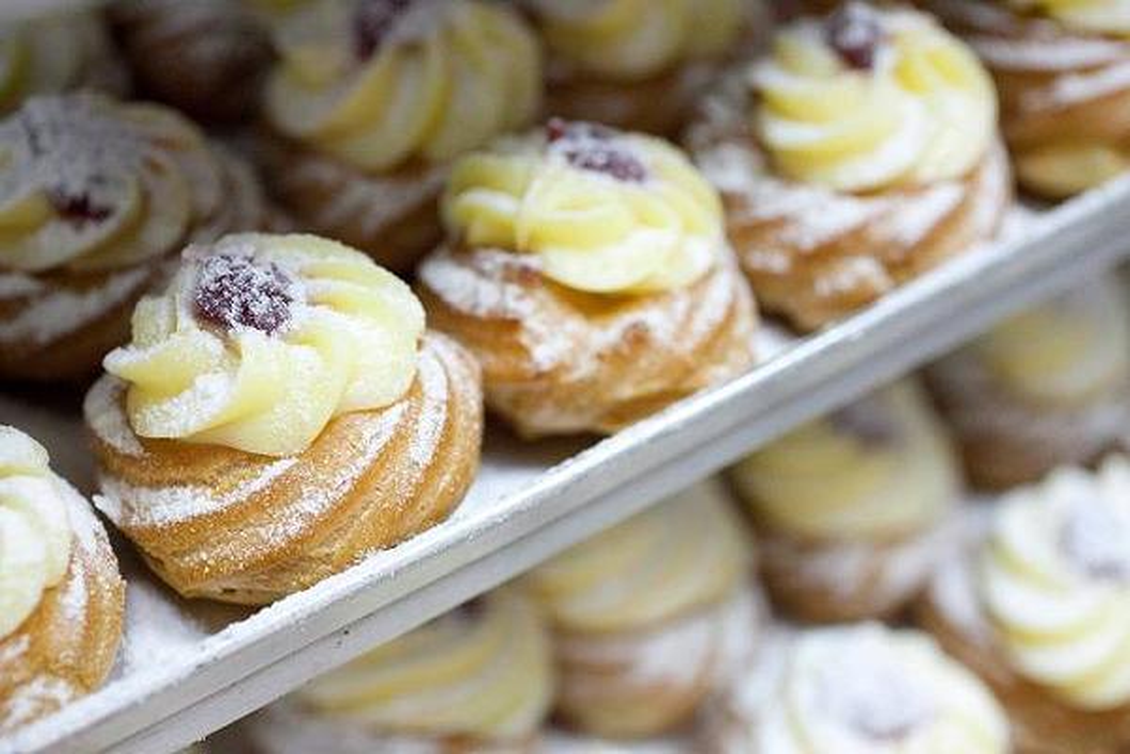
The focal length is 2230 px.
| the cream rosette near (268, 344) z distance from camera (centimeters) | 46 |
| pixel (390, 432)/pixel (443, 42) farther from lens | pixel (443, 42) |
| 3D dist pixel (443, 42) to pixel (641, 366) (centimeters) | 11 |
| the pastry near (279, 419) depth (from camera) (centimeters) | 45 |
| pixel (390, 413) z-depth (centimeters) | 47 |
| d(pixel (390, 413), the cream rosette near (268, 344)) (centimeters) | 3 |
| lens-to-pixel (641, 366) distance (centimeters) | 51 |
